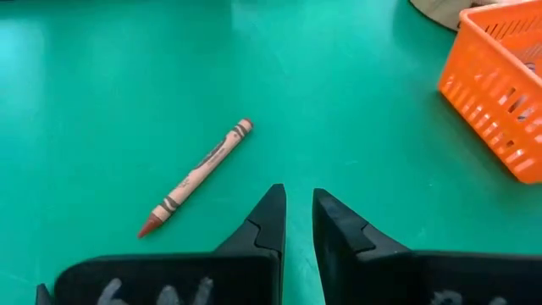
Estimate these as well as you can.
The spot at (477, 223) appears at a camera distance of 16 cm.
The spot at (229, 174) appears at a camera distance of 17 cm.
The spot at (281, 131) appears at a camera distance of 19 cm.
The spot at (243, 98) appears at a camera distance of 20 cm.
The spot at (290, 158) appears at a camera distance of 18 cm.
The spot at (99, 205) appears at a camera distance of 15 cm.
